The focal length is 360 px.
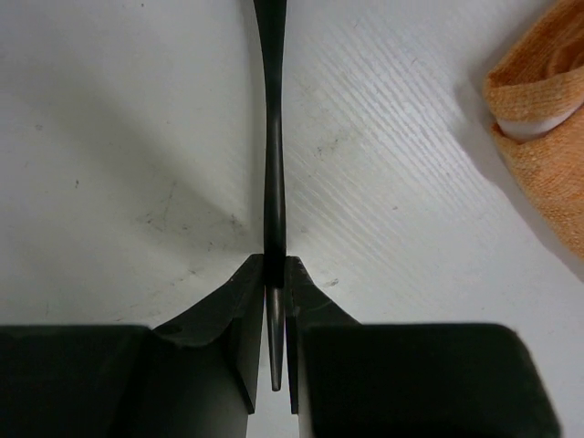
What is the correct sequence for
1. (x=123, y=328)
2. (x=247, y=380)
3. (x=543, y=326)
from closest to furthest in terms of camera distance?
1. (x=123, y=328)
2. (x=247, y=380)
3. (x=543, y=326)

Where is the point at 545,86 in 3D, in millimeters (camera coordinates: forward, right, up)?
(117, 83, 46)

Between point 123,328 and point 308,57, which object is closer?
point 123,328

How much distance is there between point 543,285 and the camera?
188 mm

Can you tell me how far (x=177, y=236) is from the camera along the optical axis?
0.149m

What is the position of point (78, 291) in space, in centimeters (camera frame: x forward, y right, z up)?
(15.2, -9.3, -2.9)

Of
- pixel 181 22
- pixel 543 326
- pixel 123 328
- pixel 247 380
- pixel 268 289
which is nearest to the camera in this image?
pixel 123 328

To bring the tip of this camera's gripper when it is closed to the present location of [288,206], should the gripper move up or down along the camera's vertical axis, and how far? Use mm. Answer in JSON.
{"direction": "up", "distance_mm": 24}

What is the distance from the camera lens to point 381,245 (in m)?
0.165

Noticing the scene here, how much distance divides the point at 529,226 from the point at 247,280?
144 mm

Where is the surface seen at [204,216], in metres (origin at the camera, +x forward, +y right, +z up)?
(0.148, -0.037, 0.003)

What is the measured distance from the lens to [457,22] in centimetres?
13.4

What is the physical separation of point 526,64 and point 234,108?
0.114 m

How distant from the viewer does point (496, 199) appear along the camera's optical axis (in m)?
0.164

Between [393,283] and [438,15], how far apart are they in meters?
0.114

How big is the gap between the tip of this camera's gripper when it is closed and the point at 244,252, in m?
0.018

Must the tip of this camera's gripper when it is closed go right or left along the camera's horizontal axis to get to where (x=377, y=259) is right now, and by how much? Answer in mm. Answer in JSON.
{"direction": "right", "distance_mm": 45}

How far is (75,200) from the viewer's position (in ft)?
0.452

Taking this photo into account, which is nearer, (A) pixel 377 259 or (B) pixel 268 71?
(B) pixel 268 71

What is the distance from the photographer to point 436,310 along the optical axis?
0.604 feet

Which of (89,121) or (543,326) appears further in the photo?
(543,326)

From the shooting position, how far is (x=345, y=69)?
134 millimetres

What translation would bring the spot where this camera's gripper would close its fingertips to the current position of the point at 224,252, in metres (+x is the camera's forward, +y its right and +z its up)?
(0.005, -0.025, 0.004)

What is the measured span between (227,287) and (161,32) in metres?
0.090

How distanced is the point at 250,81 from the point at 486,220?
12.4 cm

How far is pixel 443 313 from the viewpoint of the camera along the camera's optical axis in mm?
186

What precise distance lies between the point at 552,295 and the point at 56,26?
0.254m
